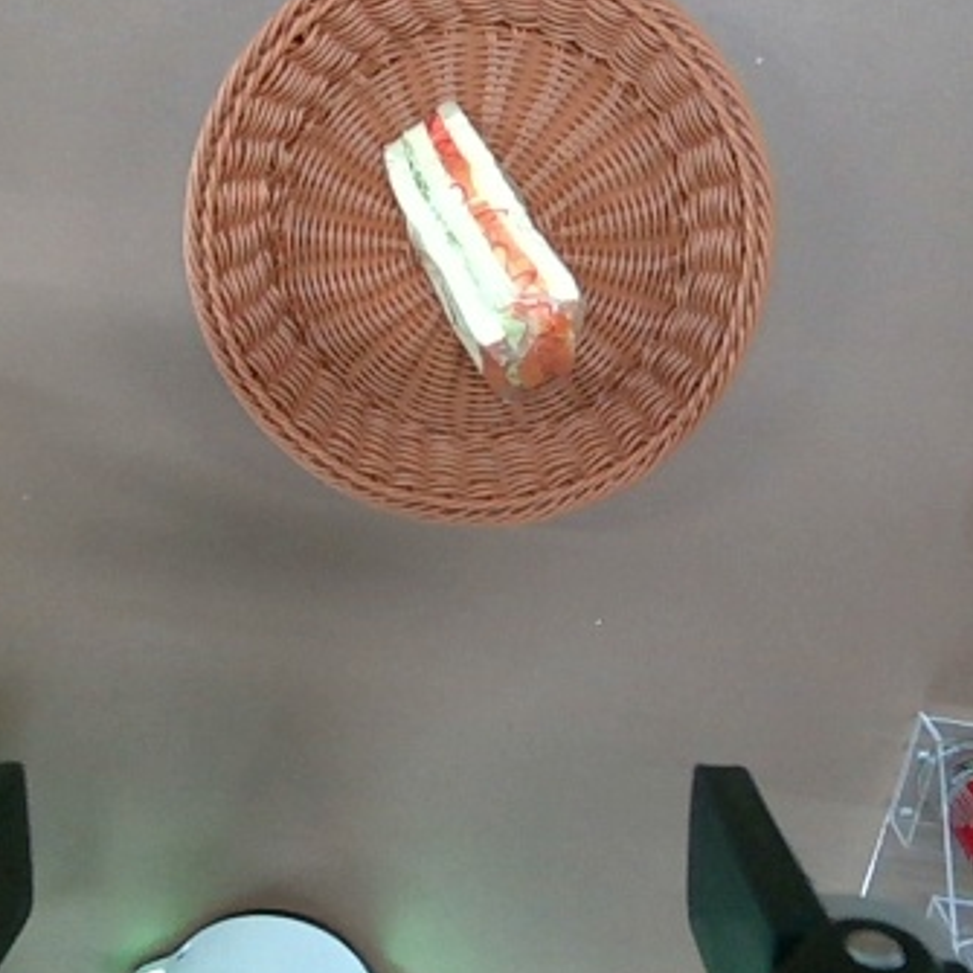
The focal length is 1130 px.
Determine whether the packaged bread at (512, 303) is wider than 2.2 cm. Yep.
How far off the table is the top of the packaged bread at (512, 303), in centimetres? It reaches 13.2 cm.
